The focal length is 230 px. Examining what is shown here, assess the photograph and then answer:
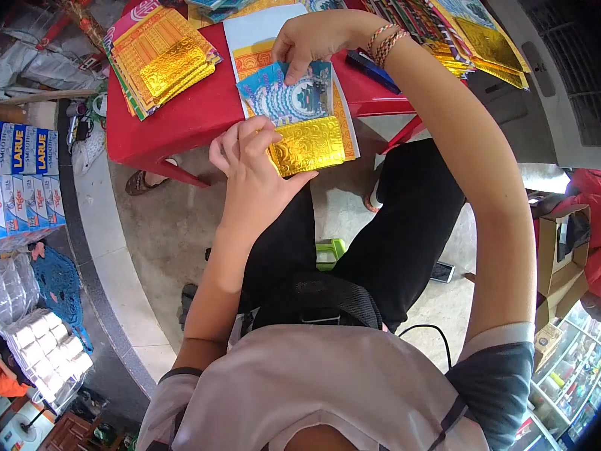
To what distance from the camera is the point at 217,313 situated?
286mm

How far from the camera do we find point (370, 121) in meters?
0.770

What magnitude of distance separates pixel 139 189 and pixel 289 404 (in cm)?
87.9

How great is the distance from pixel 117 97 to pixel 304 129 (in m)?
0.319

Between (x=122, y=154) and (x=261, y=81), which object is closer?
(x=261, y=81)

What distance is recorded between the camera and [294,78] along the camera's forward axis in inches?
9.58

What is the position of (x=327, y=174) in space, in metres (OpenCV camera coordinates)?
(0.093, -0.175, 0.779)

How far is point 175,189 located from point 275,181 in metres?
0.683

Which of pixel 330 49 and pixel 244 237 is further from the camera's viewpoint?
pixel 244 237

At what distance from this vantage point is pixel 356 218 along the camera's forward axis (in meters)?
0.804

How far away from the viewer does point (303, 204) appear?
1.283ft

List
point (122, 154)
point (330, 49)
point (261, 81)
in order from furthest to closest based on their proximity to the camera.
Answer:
point (122, 154)
point (261, 81)
point (330, 49)

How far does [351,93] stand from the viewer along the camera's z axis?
277 mm

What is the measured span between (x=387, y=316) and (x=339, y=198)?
48.0 centimetres

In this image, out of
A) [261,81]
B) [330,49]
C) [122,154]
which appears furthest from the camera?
[122,154]

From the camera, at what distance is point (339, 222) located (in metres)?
0.807

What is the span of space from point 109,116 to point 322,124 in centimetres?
35.2

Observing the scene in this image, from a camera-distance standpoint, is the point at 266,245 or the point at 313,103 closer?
the point at 313,103

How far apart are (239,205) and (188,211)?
640 mm

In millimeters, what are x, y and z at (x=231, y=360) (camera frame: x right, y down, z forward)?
(-68, 135, 196)

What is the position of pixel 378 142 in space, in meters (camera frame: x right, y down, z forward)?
(0.284, -0.298, 0.763)

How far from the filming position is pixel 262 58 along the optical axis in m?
0.260

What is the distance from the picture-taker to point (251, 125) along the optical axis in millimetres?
231
